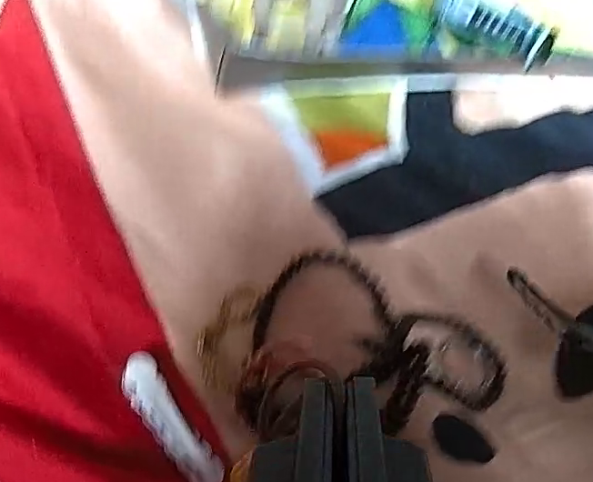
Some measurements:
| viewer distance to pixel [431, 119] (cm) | 30.5 |
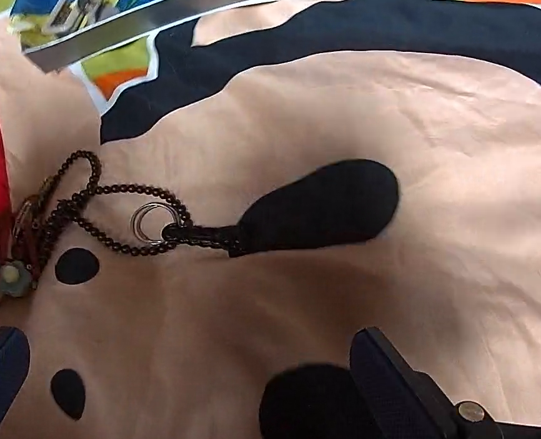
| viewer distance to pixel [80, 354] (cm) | 16.4 |
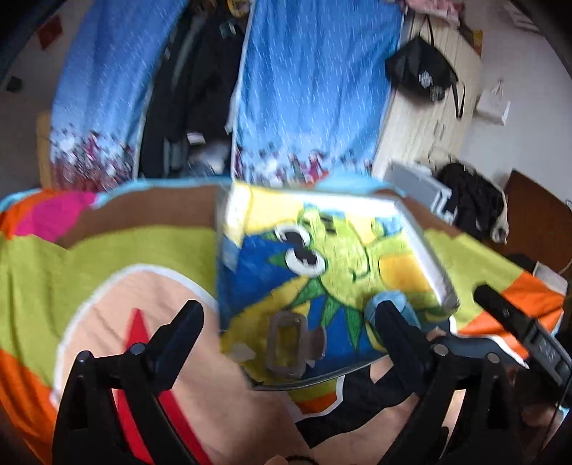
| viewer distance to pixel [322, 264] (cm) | 28.1 |
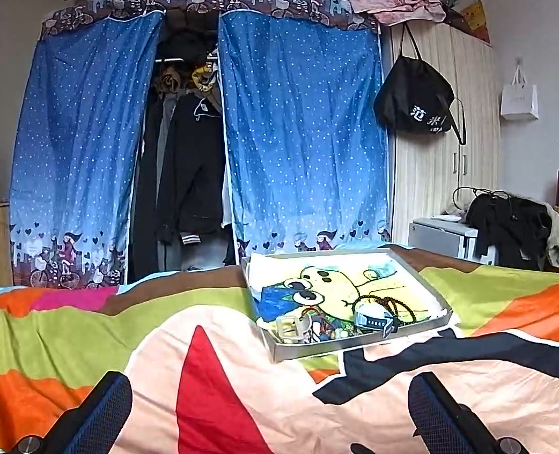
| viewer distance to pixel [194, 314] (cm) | 50.0 |
